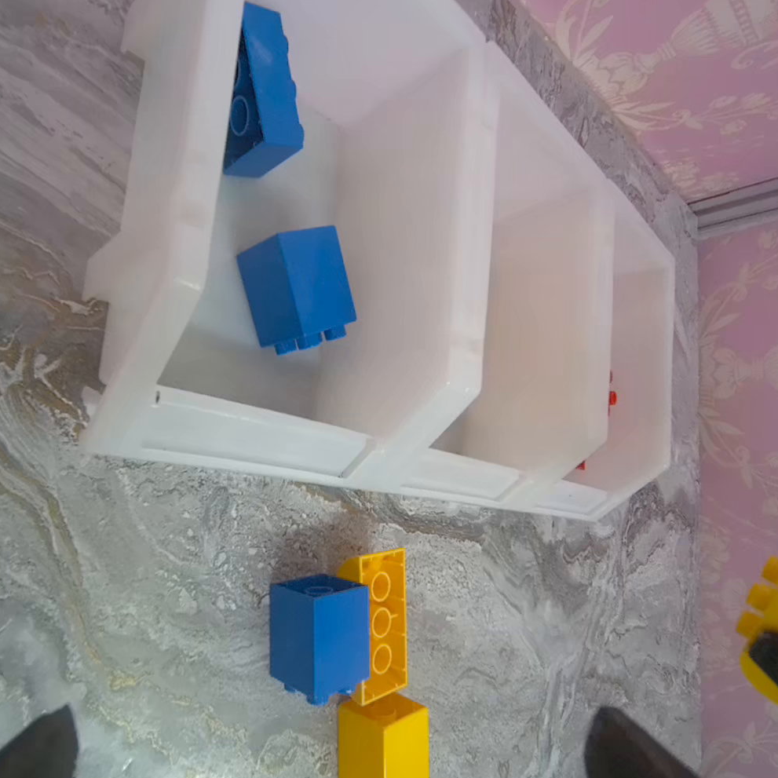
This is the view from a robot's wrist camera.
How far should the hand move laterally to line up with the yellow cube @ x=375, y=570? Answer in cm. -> right by 2.2 centimetres
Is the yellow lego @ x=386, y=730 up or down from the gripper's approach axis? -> down
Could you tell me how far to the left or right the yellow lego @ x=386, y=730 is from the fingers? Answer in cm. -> right by 2.5 centimetres
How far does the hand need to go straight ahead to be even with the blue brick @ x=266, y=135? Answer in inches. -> 6.5 inches
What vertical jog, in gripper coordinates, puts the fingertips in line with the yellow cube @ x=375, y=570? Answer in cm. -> down by 8.2 centimetres
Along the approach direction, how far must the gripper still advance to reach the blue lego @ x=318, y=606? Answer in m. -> 0.101 metres
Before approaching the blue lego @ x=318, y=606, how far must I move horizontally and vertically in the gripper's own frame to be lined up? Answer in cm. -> left by 0.5 centimetres, down by 6.7 centimetres
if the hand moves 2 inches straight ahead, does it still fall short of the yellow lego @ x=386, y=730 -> yes
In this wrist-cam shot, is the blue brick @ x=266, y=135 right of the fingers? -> no
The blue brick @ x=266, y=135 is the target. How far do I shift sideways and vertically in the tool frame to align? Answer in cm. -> left by 2.4 centimetres, up by 9.3 centimetres
